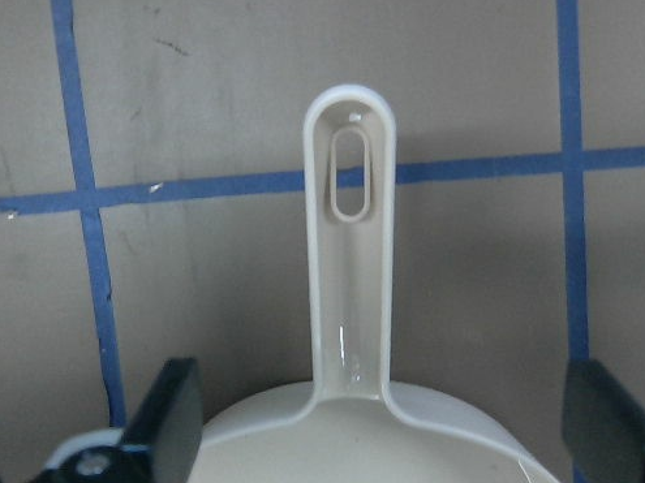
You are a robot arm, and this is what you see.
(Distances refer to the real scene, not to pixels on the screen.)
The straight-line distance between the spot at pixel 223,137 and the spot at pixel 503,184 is 0.138 meters.
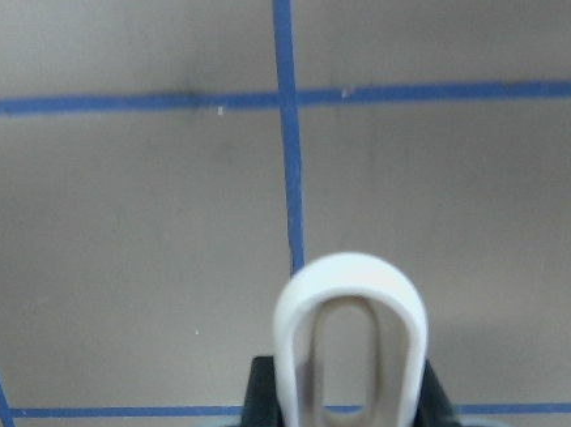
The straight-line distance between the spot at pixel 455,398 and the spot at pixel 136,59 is 0.313 meters.
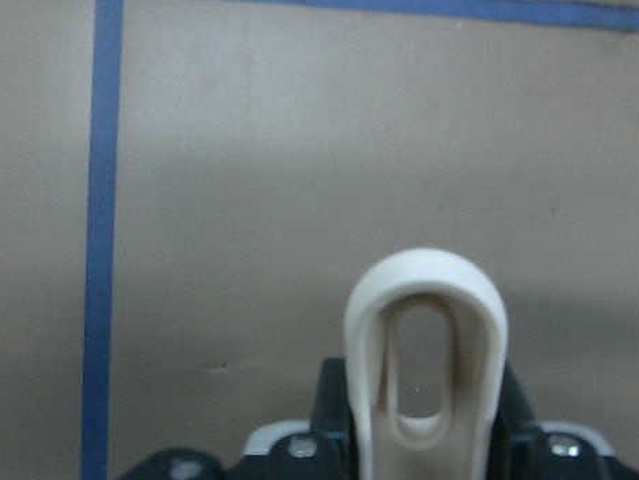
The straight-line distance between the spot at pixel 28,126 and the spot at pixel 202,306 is 0.090 meters.
